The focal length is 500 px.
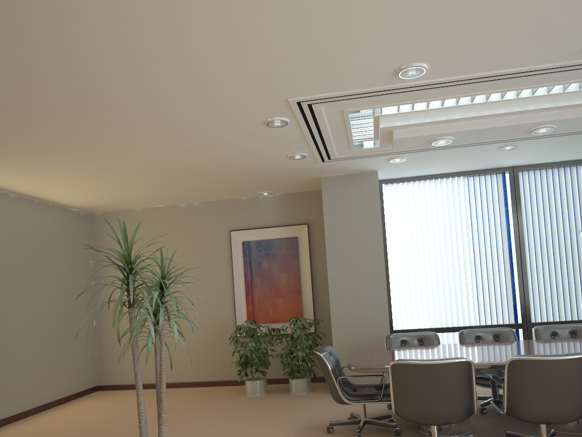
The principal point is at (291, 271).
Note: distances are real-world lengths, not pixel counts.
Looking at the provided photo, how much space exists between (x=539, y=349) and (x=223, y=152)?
3.79 metres

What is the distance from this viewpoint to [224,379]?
8.17 metres

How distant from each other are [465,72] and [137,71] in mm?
2440

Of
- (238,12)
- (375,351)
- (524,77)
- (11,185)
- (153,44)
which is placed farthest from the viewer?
(11,185)

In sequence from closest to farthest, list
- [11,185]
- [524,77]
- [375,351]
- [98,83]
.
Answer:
[98,83] < [524,77] < [375,351] < [11,185]

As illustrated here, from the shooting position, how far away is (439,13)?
2.99 meters

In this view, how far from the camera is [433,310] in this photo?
294 inches

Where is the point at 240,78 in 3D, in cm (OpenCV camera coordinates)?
(-37, -142, 369)

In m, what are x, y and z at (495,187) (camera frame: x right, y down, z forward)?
(3.02, -1.24, 7.39)

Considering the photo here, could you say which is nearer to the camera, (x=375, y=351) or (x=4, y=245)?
(x=375, y=351)

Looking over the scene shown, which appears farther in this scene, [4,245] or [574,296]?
[574,296]

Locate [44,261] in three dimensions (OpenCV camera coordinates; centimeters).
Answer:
(-365, -15, 743)

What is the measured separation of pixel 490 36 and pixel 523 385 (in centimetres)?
249

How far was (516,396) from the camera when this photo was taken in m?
3.84

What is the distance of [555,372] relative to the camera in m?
3.67

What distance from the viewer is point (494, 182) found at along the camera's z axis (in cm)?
739

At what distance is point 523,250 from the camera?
23.6ft

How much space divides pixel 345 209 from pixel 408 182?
1281 mm

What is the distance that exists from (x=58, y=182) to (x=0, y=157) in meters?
1.20

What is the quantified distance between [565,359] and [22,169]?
18.8ft

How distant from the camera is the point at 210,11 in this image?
2.81m

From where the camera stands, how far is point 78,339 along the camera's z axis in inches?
319

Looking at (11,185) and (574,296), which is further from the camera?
(574,296)
